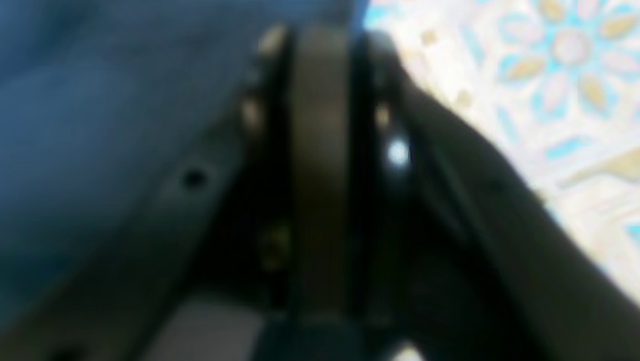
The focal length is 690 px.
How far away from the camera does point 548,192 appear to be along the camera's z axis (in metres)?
0.27

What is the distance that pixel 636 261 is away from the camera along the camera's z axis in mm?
260

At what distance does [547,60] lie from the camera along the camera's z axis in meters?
0.29

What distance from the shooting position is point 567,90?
0.28 meters

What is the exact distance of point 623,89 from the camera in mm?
277

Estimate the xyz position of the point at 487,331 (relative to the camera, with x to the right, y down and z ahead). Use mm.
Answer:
(18, 16, 73)

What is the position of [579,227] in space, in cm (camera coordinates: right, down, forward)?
(10.2, 1.8, 26.7)

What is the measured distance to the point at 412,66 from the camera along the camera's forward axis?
11.62 inches

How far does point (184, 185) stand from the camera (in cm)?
8.6

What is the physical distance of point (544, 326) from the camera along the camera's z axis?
62mm

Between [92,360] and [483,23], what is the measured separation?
0.27 metres

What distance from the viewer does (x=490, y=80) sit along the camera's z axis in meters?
0.29

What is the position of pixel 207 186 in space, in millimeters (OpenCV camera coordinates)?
(-14, 1, 86)
